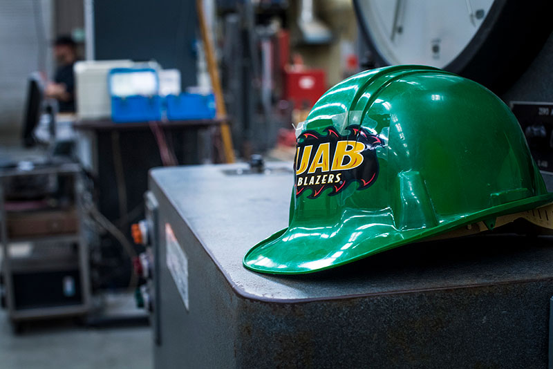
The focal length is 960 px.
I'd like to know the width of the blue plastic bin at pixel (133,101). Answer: Approximately 0.26 meters
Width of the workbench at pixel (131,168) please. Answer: Approximately 0.90 meters
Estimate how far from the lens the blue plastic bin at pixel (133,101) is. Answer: Approximately 4.81 meters
